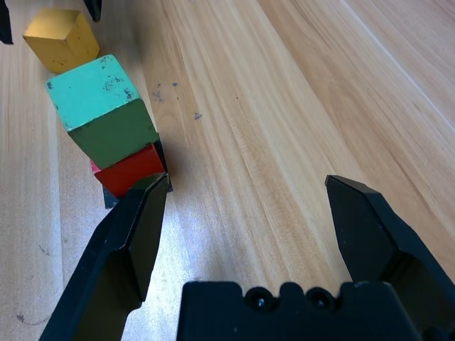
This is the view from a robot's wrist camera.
Operator: Suppose a robot must pull the red block at (119, 177), not push it, so it ends up further off-centre in the image. Which side of the red block at (119, 177) should the gripper hold, left or right?
A) left
B) right
Robot: A
Operator: Would the lens need a longer focus distance for the yellow matte cube at (59, 35) than for the green block at (100, 106)?
A) no
B) yes
Robot: B
